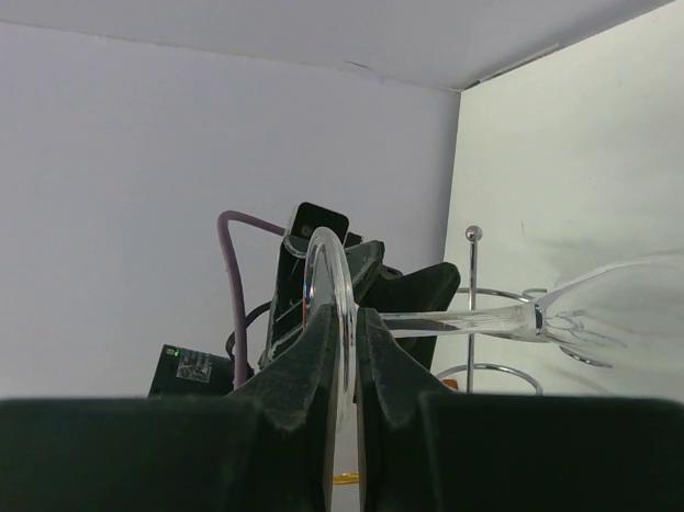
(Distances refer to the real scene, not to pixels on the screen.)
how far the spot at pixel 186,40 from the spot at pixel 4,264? roughly 36.9 centimeters
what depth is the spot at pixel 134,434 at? roughly 3.3 centimeters
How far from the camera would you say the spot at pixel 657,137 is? roughly 36.7 centimeters
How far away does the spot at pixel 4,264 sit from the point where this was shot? roughly 61.7 centimeters
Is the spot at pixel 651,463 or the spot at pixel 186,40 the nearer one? the spot at pixel 651,463
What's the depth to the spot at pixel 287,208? roughly 68.7 centimeters
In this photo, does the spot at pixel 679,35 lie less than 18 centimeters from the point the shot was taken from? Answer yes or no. no
